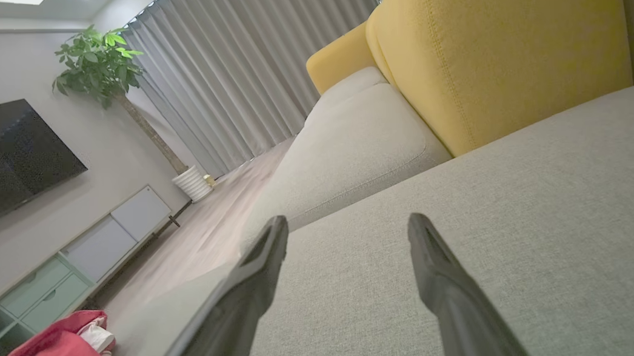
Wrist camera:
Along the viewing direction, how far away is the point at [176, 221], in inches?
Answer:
132.2 in
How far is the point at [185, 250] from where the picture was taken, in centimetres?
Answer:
223.8 cm
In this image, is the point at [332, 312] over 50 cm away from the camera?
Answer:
nope
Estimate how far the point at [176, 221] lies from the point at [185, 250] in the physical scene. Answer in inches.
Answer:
49.3 in
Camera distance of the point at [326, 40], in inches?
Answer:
142.0 in
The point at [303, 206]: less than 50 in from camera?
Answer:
yep
